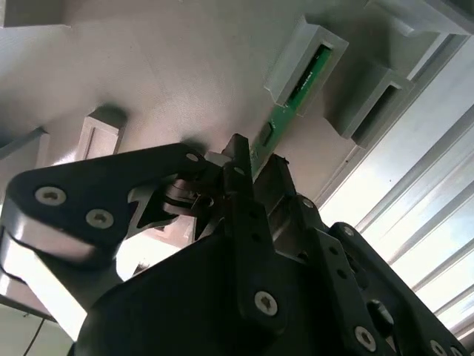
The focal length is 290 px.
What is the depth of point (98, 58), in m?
0.14
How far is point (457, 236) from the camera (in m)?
0.21
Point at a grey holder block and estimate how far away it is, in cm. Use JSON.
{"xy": [308, 36], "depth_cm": 12.2}
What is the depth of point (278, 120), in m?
0.15
